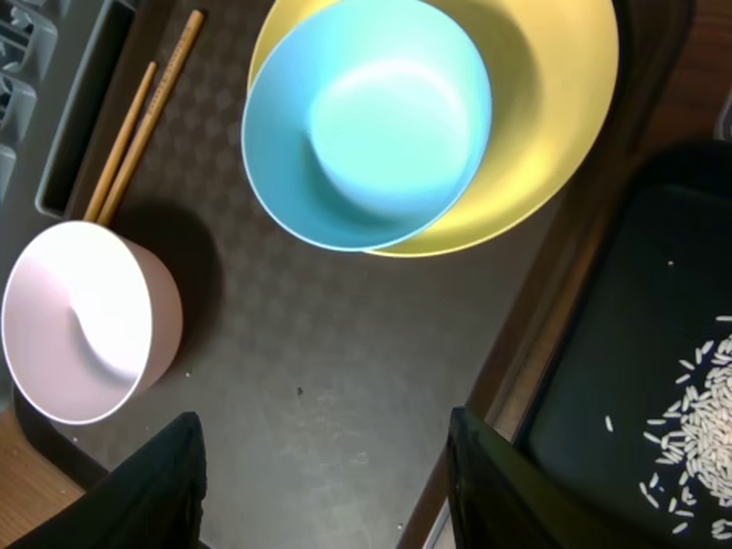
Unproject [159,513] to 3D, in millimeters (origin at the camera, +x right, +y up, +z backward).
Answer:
(-30, -34, -68)

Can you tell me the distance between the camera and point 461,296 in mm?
263

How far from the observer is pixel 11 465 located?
13.68 inches

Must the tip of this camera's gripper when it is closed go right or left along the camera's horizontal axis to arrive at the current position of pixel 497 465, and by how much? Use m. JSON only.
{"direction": "right", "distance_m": 0.028}

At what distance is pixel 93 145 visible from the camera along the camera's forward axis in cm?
31.6

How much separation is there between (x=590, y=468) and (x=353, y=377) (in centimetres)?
12.3

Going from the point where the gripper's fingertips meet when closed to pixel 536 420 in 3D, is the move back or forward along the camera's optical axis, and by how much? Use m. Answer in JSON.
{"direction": "forward", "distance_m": 0.158}

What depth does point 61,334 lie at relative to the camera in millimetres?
316

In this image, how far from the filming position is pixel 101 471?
12.70 inches

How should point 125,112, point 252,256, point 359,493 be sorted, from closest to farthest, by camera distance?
point 359,493 → point 252,256 → point 125,112

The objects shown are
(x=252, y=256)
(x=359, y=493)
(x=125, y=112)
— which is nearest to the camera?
(x=359, y=493)

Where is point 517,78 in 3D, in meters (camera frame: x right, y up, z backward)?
(0.076, 0.099, -0.257)

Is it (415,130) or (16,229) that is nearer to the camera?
(415,130)

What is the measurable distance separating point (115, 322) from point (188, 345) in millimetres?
60

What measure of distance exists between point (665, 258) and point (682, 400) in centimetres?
6.4

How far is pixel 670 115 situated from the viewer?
24.1 centimetres

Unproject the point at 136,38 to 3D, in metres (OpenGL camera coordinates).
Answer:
(-0.155, 0.159, -0.317)

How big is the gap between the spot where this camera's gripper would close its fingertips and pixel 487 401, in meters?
0.18

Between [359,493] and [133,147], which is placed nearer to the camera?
[359,493]

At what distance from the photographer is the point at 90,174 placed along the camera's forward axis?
0.32 metres

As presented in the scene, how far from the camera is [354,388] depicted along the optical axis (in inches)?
10.93

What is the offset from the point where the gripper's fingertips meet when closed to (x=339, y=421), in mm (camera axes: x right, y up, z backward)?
(-6, -49, -185)

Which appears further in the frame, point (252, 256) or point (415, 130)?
point (252, 256)

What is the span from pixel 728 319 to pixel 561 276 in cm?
6.9

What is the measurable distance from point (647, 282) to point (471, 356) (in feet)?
0.28

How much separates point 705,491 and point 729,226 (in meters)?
0.12

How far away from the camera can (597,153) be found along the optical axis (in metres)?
0.25
